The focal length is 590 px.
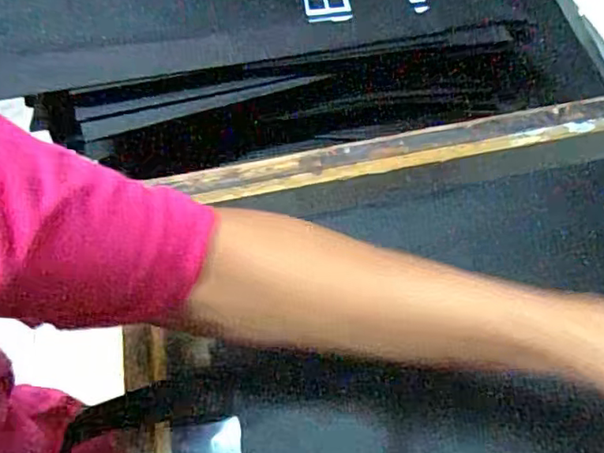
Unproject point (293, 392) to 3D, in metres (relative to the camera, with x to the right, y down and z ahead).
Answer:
(-0.006, 0.122, 0.442)

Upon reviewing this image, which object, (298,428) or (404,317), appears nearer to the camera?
(404,317)

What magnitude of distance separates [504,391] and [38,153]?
33.9 cm

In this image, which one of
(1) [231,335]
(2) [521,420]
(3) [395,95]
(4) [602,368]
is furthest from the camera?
(3) [395,95]

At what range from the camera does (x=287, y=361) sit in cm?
44.7

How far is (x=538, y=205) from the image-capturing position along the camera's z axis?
1.665ft

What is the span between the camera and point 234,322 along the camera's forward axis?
331 mm

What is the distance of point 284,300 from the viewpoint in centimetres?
32.2

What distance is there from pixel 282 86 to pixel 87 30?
246mm

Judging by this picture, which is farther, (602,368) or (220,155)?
(220,155)

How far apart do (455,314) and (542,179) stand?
0.889 ft

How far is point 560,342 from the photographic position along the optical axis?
0.910 feet

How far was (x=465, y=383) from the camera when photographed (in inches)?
16.83

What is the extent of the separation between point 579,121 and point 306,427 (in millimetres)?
360

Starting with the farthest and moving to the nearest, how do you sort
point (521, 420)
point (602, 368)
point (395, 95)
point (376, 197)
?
point (395, 95)
point (376, 197)
point (521, 420)
point (602, 368)

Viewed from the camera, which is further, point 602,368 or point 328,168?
point 328,168

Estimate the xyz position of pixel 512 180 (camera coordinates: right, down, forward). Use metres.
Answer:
(0.186, -0.041, 0.519)

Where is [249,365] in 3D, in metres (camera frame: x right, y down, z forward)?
(-0.039, 0.104, 0.448)

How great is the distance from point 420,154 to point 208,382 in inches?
10.55

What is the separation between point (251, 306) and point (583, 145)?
1.192 ft

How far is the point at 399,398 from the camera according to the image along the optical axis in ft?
1.419

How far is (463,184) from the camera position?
0.525 metres

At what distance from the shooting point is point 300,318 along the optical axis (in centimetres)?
32.3
